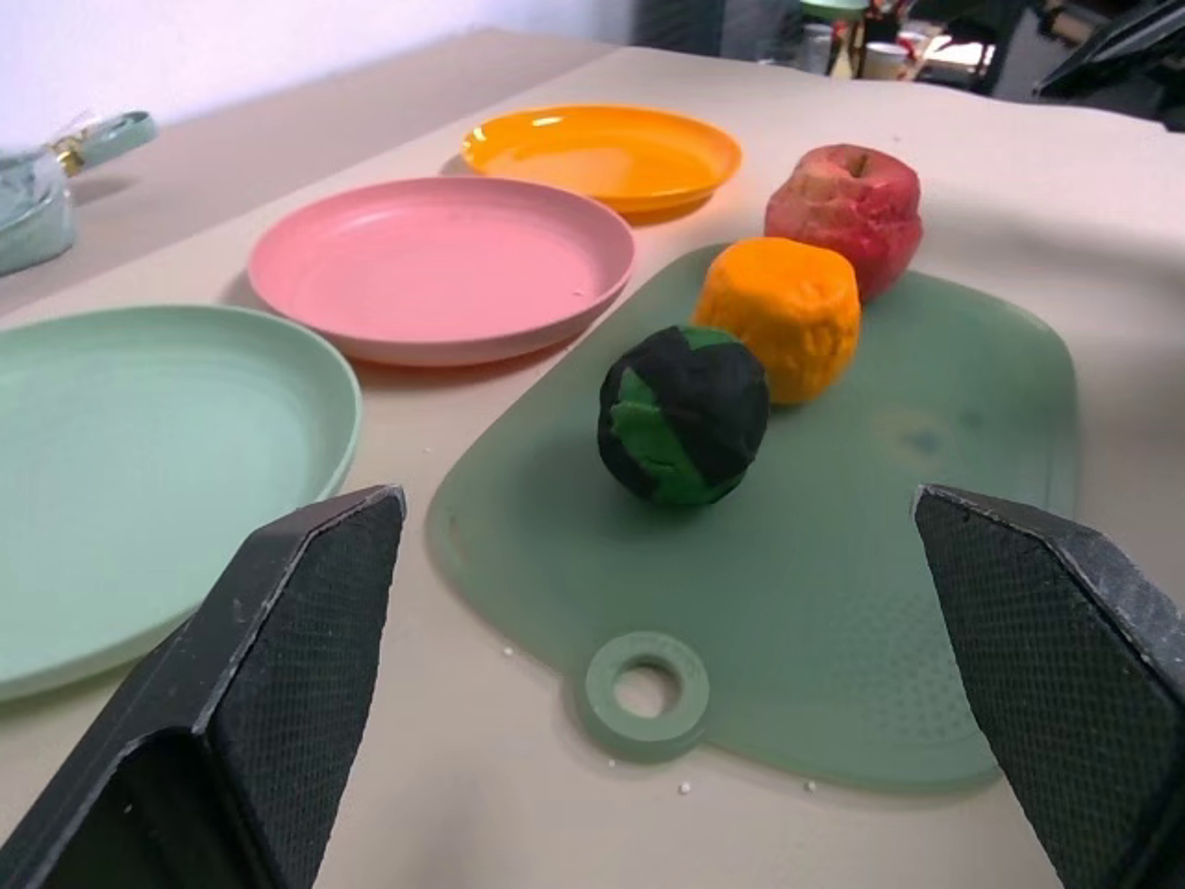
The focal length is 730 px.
Judging by the image, how wide do you think the dark green-and-black ball seen at <686, 397> is in centimetres? Digits only. 5.5
Report the point-to-point distance between the dark green-and-black ball seen at <686, 397> and the red apple seen at <848, 199>. Use centimetres. Digits only. 17.7
